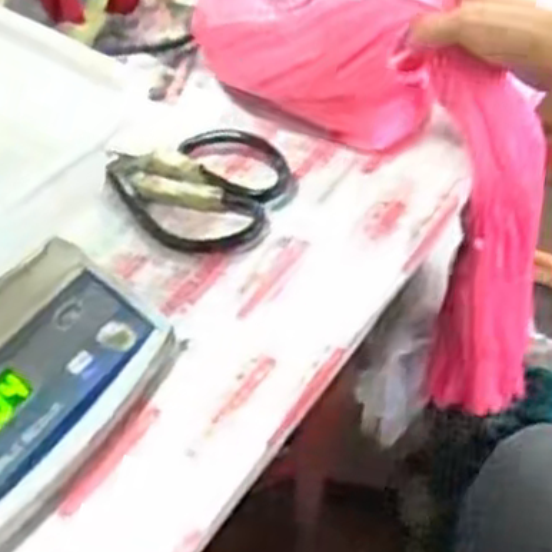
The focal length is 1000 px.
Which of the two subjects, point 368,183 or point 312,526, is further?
point 312,526

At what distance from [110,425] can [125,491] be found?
0.118 ft

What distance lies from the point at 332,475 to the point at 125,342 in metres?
0.592

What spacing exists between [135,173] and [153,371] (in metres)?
0.169

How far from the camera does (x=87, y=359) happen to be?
575mm

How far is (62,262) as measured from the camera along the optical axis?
1.969 ft

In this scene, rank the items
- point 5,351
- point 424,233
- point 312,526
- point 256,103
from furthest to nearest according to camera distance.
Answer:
point 312,526 > point 256,103 > point 424,233 > point 5,351

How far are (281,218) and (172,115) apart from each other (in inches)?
5.52

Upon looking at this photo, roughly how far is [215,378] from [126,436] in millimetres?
63

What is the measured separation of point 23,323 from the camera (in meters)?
0.580

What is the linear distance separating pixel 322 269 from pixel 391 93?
153 mm

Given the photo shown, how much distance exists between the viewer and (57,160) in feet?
2.082

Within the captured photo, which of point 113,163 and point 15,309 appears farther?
point 113,163

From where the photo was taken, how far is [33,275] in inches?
23.34

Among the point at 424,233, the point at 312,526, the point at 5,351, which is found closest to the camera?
the point at 5,351

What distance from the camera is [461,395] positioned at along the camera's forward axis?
95.9cm

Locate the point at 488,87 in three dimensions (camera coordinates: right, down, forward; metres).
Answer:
(0.150, -0.133, 0.695)

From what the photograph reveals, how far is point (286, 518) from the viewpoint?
1.127 metres

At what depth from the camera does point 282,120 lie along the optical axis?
0.765 m

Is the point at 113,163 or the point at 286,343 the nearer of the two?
the point at 286,343

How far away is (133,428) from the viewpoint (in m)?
0.579

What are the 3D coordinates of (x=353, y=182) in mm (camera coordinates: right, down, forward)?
(56, -68, 722)

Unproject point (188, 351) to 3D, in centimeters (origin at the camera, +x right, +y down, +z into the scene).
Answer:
(-5.3, 4.5, 61.8)
